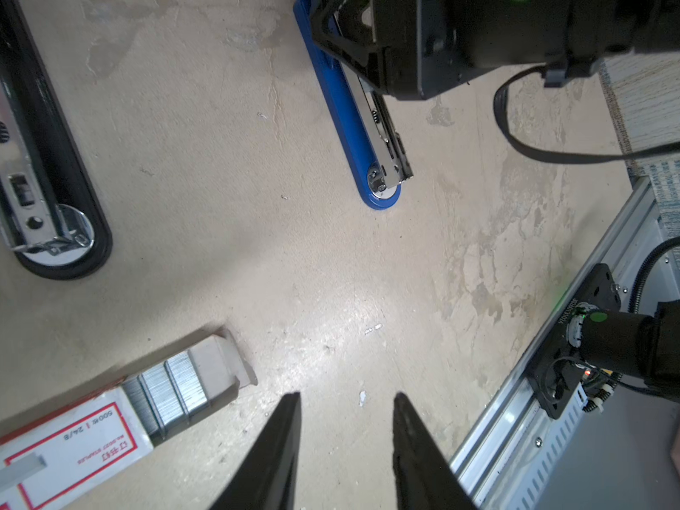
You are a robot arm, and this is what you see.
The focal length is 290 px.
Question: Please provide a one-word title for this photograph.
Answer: Workbench

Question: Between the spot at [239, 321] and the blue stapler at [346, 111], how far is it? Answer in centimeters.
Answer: About 15.9 cm.

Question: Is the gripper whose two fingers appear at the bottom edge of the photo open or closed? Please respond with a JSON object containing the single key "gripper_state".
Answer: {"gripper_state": "open"}

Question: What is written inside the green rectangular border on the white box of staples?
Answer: The border is red, not green.

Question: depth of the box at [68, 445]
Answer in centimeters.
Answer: Roughly 14.2 cm from the viewpoint.

